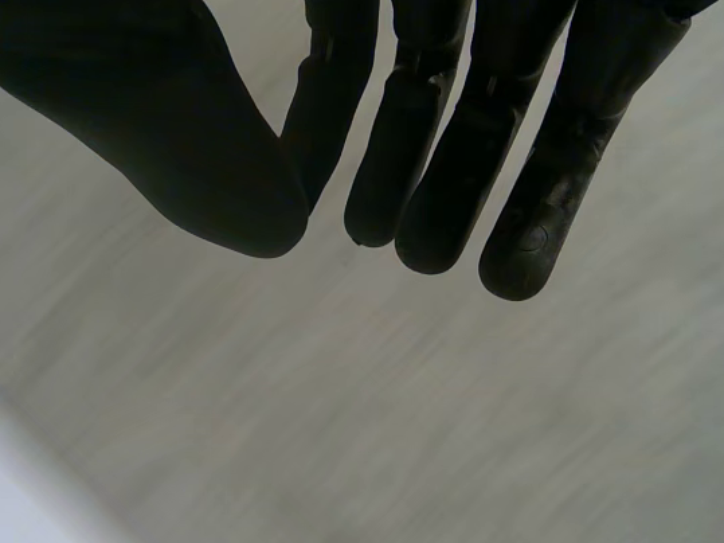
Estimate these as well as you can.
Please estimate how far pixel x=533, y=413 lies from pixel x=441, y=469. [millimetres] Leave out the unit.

109

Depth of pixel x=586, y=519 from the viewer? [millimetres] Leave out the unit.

520

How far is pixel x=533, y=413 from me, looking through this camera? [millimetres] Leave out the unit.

527

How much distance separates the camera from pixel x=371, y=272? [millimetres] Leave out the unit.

515

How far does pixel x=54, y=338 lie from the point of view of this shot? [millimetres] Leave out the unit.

532

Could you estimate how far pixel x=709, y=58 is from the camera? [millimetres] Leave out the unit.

516

